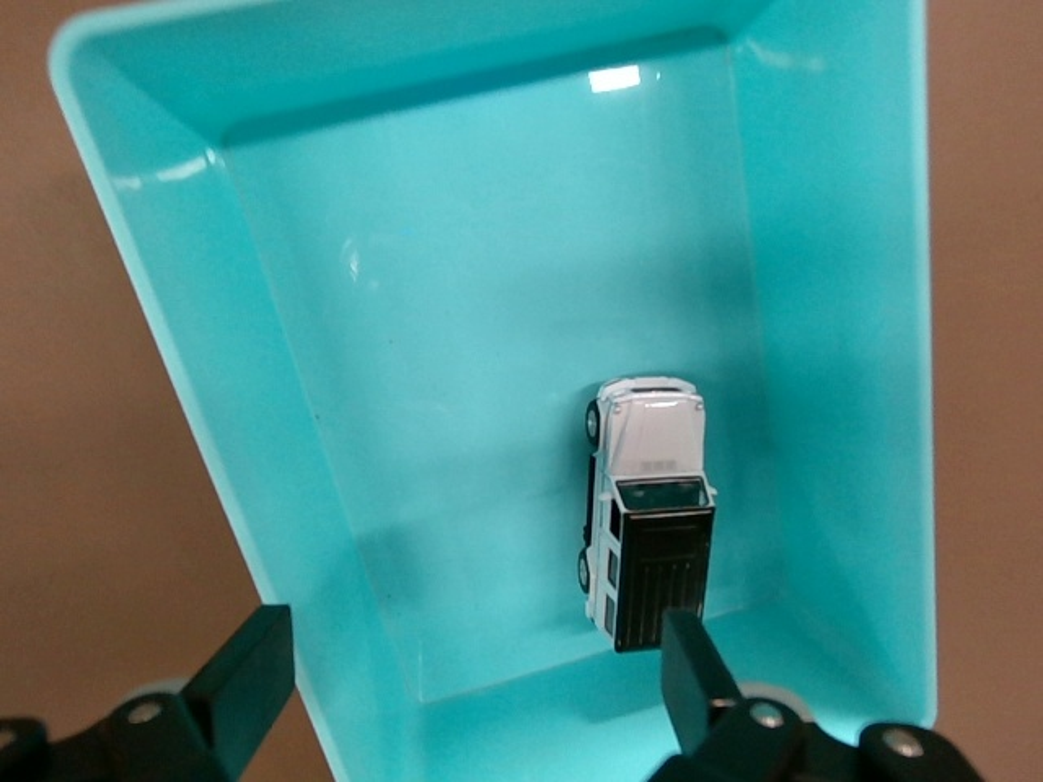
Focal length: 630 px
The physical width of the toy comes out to 5.9 cm.
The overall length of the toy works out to 12.4 cm.
